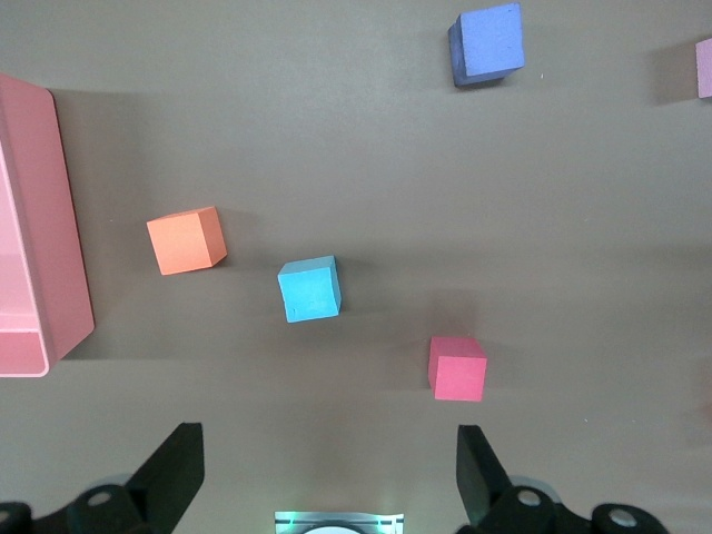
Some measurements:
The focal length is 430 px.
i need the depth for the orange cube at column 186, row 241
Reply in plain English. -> I'd estimate 47 cm.
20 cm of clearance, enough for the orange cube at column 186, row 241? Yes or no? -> yes
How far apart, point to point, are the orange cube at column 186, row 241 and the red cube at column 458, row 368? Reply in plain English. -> Around 35 cm.
